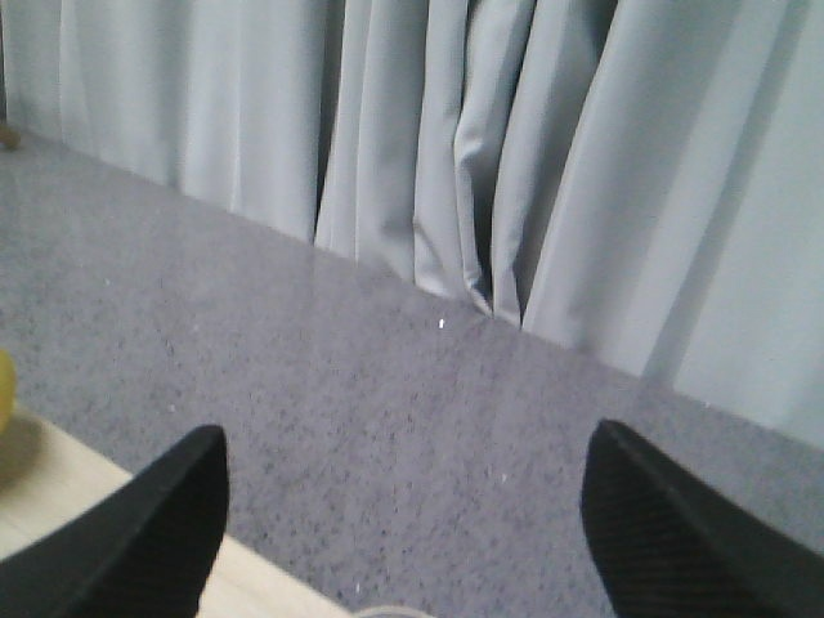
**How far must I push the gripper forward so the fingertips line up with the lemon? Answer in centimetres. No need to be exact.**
14

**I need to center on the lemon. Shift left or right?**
left

